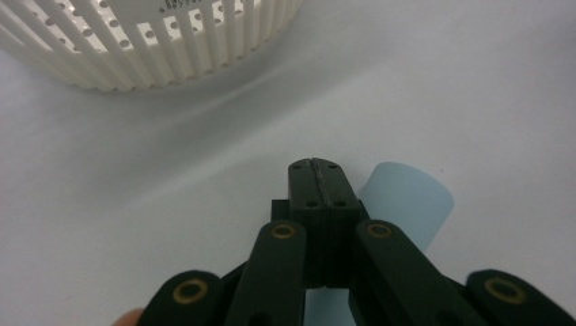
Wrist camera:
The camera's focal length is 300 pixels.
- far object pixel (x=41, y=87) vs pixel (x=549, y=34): pixel (x=549, y=34)
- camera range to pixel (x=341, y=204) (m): 0.079
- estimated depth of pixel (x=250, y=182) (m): 0.128
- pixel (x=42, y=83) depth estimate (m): 0.130
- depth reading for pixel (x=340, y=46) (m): 0.154
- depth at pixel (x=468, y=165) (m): 0.143
